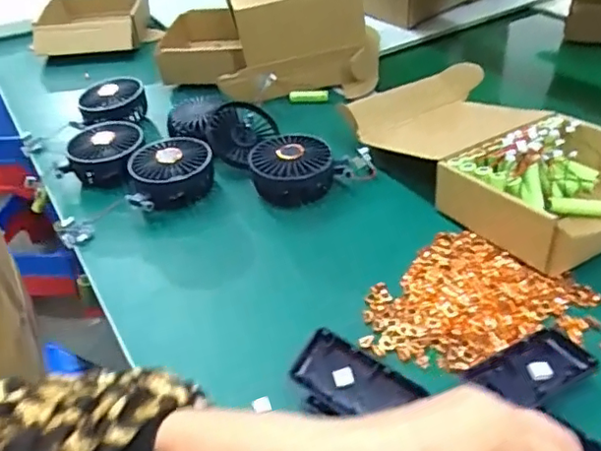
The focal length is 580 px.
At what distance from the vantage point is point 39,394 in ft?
0.951

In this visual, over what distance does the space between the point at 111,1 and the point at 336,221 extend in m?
0.772

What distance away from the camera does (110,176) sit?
641 millimetres

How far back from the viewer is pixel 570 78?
0.885 meters

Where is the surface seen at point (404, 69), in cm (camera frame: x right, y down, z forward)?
(16.2, -24.3, 90.3)

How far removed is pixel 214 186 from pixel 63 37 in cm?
56.0

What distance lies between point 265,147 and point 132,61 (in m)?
0.429

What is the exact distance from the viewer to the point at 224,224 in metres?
0.587

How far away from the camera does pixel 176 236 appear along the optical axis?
1.872 ft

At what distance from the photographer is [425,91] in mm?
691

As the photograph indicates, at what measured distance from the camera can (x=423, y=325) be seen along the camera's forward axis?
1.481 feet

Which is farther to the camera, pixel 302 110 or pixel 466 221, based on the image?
pixel 302 110

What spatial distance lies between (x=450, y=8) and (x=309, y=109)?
35.2 centimetres

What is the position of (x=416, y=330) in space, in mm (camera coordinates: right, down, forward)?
(90, 81, 449)

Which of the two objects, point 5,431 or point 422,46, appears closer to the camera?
point 5,431

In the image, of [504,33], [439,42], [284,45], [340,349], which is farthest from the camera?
[504,33]

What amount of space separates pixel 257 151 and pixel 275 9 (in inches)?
9.72

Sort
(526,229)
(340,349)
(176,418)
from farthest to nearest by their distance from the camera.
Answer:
(526,229), (340,349), (176,418)

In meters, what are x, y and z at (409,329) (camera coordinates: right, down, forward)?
(0.085, 0.081, 0.451)

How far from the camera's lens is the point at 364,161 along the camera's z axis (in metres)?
0.621

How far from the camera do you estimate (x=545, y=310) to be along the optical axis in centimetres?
45.7

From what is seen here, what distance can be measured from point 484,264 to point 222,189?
285 mm

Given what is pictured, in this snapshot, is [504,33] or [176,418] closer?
[176,418]
